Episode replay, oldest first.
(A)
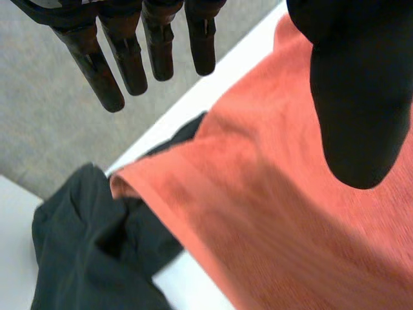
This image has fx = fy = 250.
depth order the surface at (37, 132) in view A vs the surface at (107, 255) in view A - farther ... the surface at (37, 132) in view A
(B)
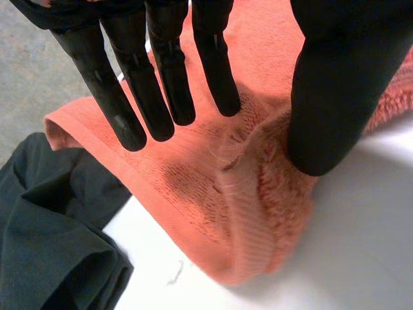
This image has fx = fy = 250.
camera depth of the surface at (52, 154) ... 35.0 centimeters
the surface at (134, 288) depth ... 18.4 centimeters
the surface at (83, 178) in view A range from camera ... 48.5 centimeters
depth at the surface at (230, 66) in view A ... 63.4 centimeters
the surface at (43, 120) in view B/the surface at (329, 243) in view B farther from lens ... the surface at (43, 120) in view B
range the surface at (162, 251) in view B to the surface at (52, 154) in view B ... 25.5 centimeters
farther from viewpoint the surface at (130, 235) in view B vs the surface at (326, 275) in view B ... the surface at (130, 235) in view B
